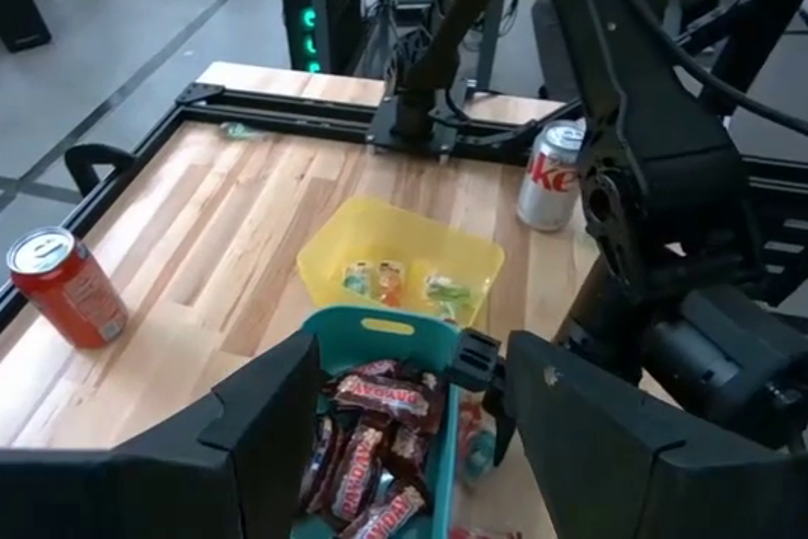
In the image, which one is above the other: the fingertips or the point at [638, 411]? the fingertips
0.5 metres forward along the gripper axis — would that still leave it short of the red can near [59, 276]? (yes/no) no
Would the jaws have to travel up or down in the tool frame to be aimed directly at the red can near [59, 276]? down
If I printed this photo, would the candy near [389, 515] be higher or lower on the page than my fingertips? lower
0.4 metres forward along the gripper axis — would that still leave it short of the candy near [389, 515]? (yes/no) no
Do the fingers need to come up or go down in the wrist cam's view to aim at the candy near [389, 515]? down
